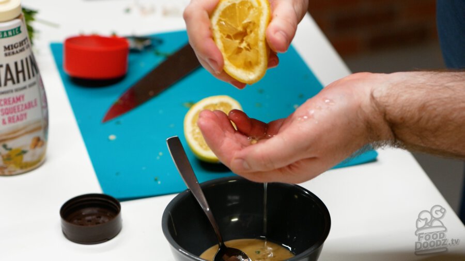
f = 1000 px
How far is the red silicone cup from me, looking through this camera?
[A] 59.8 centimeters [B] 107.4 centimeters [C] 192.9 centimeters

[B]

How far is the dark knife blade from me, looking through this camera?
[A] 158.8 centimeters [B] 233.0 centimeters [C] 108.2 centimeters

[C]

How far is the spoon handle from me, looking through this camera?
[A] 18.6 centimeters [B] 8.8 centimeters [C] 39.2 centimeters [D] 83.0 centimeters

[D]

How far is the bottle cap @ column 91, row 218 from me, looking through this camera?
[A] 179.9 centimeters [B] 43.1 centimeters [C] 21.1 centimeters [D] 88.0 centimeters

[D]

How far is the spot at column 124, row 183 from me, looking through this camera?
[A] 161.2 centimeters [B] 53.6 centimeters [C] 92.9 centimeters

[C]

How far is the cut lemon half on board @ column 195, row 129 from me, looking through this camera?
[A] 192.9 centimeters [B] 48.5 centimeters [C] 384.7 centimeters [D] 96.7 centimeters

[D]

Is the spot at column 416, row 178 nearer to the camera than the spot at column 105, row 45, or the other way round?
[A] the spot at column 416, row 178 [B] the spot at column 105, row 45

[A]

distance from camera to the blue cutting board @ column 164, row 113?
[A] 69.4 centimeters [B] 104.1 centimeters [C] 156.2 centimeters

[B]

